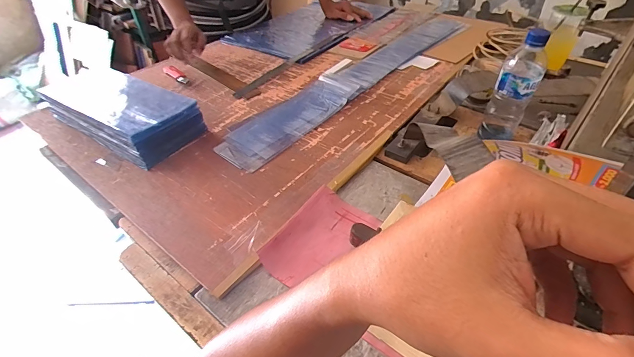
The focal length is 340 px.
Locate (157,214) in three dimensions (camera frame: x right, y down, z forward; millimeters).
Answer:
(-271, 61, 574)

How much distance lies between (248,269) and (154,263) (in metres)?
0.156

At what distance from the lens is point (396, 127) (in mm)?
730

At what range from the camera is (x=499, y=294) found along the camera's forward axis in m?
0.125

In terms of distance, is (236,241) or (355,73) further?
(355,73)

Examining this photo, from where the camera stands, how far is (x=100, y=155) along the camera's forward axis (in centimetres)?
71.0

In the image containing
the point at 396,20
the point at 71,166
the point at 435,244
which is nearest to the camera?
the point at 435,244

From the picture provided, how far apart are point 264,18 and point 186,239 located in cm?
114.4

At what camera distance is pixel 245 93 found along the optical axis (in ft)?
2.881

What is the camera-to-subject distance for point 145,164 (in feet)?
2.159

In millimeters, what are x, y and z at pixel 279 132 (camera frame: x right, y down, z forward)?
(-80, -100, 730)

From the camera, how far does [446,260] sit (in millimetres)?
135

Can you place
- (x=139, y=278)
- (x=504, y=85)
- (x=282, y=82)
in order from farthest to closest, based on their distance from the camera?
(x=282, y=82)
(x=504, y=85)
(x=139, y=278)

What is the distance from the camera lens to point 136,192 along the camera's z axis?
0.631m

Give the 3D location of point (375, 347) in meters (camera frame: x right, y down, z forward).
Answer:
(0.073, 0.209, 0.418)

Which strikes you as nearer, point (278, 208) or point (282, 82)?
point (278, 208)

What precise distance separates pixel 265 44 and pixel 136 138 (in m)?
0.664

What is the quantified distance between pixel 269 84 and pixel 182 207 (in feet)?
1.519

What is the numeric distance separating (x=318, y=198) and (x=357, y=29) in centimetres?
84.2

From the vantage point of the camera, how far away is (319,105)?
2.585 feet

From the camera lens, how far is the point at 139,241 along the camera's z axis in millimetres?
556

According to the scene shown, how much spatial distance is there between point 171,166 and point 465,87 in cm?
63.0

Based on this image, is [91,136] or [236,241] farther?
[91,136]
